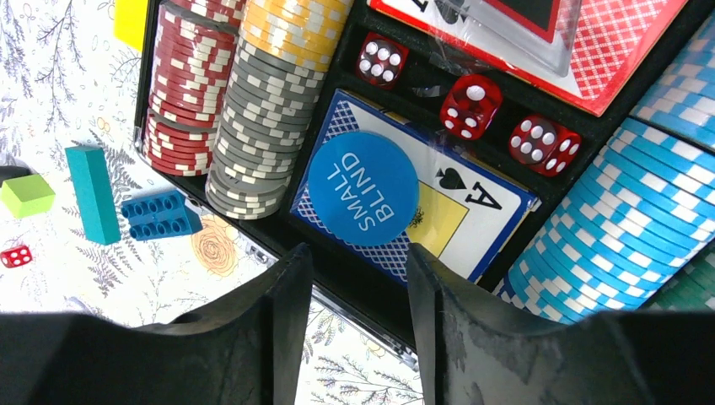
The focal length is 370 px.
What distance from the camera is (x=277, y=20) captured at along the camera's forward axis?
134 millimetres

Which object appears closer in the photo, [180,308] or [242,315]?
[242,315]

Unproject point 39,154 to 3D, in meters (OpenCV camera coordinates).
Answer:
(-0.274, -0.044, 0.307)

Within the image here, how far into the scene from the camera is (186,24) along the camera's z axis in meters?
0.150

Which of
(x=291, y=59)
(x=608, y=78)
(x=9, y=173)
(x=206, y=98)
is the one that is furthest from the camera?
(x=9, y=173)

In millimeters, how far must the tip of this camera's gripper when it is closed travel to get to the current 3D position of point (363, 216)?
16

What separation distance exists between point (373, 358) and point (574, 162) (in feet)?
0.527

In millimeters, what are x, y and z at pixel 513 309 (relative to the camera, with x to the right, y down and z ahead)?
(34, 23, 81)

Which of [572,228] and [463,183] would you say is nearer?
[572,228]

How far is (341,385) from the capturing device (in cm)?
24.3

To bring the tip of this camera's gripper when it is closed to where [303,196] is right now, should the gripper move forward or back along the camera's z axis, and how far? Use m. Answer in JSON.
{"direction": "forward", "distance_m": 0.024}

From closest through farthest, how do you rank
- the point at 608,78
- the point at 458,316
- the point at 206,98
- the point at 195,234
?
the point at 458,316 → the point at 608,78 → the point at 206,98 → the point at 195,234

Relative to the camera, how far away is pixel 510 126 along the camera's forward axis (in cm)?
14.2

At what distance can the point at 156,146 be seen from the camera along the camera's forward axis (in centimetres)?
17.8

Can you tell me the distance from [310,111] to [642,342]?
0.146 meters

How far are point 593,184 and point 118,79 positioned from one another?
0.922 feet

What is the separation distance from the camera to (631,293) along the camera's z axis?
0.113 metres

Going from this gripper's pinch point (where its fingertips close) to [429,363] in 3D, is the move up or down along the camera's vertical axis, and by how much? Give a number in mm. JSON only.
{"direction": "down", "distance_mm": 26}

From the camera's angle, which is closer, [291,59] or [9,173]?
[291,59]

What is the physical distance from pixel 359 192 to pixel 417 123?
0.037m

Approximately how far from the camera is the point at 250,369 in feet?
0.228

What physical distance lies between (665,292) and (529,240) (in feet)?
0.149

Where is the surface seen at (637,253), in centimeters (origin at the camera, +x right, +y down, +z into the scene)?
(8.3, 1.4, 10.8)

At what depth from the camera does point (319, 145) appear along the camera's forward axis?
0.163 meters

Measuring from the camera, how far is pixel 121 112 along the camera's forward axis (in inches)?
9.89

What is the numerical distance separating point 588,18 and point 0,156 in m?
0.461

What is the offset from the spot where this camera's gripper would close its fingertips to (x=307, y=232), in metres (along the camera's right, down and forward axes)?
(-0.026, -0.006, 0.030)
